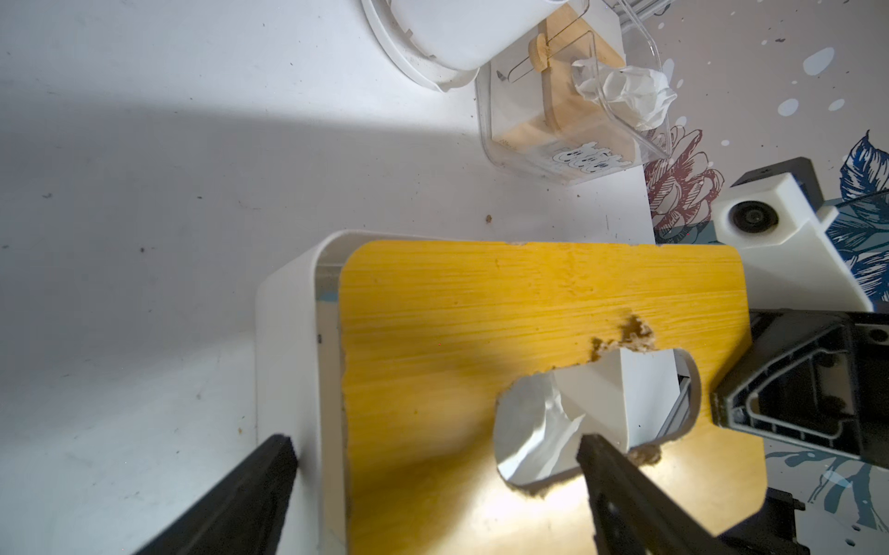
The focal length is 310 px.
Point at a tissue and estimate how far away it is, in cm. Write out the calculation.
Pixel: (637, 91)
Edges: (581, 59), (666, 111)
Size in pixels = sqrt((666 - 581)**2 + (111 - 59)**2) = 100 px
True size ~ 7.5 cm
Distance = focal length * true size / size in pixels = 310 * 7.5 / 100 = 23.2 cm
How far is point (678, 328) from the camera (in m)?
0.134
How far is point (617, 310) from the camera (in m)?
0.119
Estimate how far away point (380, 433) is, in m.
0.083
